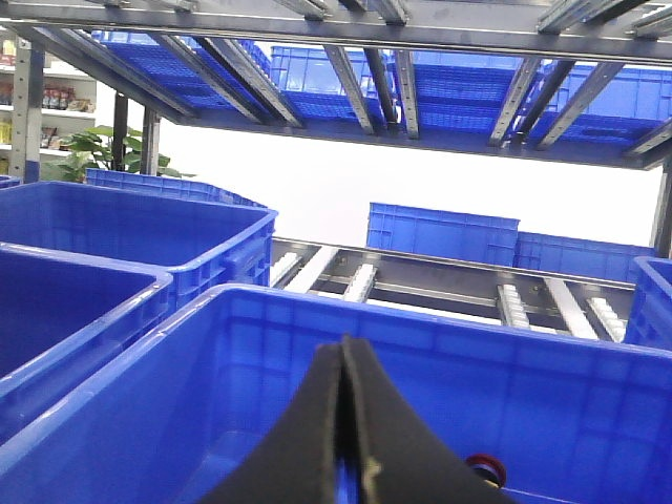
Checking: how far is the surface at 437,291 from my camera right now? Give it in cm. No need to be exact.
114
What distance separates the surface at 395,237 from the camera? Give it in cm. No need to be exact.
149
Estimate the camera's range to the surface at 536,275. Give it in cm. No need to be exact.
108
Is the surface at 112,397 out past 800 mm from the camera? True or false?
false
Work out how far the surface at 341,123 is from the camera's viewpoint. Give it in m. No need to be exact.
2.07
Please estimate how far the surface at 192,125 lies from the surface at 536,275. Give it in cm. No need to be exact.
161
